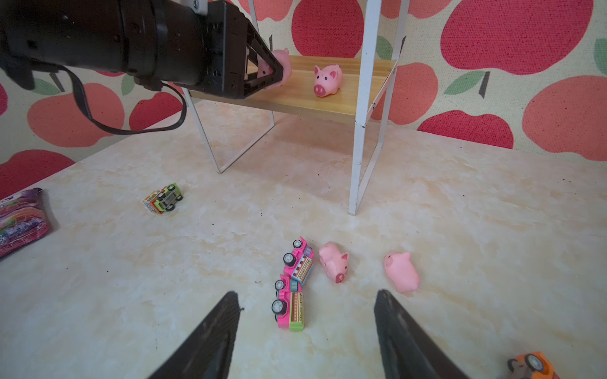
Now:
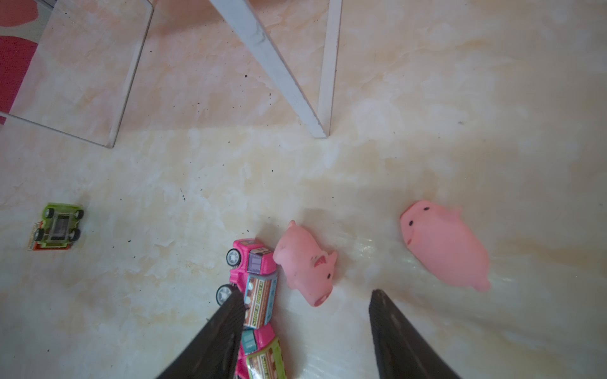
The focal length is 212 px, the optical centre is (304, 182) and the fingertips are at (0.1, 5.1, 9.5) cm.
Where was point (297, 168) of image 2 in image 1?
[335, 223]
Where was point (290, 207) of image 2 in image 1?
[327, 239]
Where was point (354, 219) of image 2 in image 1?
[360, 255]
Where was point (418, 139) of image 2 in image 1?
[398, 232]
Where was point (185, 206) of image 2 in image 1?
[261, 218]
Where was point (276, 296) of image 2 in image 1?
[308, 278]
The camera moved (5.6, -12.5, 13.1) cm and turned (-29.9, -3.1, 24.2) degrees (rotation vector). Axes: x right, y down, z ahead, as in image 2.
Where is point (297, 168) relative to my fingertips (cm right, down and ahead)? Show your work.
In image 1: (335, 223)
Lens distortion: small, but non-square pixels can throw off triangulation
Depth ≈ 17.8 cm
Right of the camera = (x − centre x) × depth ÷ focal length = (297 − 304) × 17.8 ÷ 212 = -0.6 cm
Down from the camera = (y − centre y) × depth ÷ focal length = (168 − 182) × 17.8 ÷ 212 = -1.2 cm
From the fingertips = (right, down, depth) − fingertips = (-0.6, -1.2, 17.8) − (0.1, 5.1, 9.5) = (-0.7, -6.3, 8.3) cm
Between the fingers? no
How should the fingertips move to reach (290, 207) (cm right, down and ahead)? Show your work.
In image 1: (327, 239)
Lens distortion: small
Without the rotation = (327, 239) rotated by (29.9, 3.1, -24.2) degrees = (337, 112)
Disparity in y = 112 − 207 = -95 px
Pixels from centre = 112 − 182 = -70 px
Depth = (focal length × move down − pixels from centre × move ahead) ÷ disparity = (212 × (-12.5) − (-70) × 13.1) ÷ (-95) = (-2650 − (-917)) ÷ (-95) = -1733 ÷ (-95) = 18.2 cm
Right of the camera = (x − centre x) × depth ÷ focal length = (290 − 304) × 18.2 ÷ 212 = -1.2 cm
Down from the camera = (y − centre y) × depth ÷ focal length = (207 − 182) × 18.2 ÷ 212 = 2.1 cm
From the fingertips = (right, down, depth) − fingertips = (-1.2, 2.1, 18.2) − (0.1, 5.1, 9.5) = (-1.3, -3.0, 8.7) cm
Between the fingers? no
